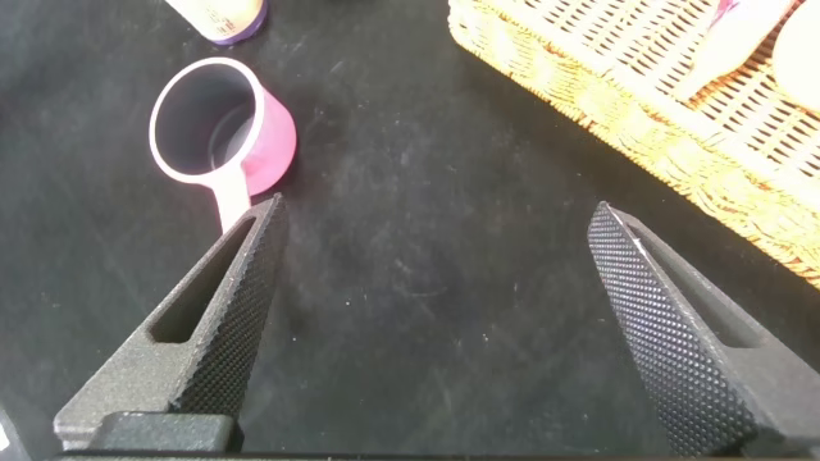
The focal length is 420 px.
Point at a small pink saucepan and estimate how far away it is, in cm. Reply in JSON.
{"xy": [223, 129], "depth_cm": 33.8}
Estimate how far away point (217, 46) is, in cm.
35.4
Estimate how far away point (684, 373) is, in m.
0.08
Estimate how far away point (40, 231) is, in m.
0.37
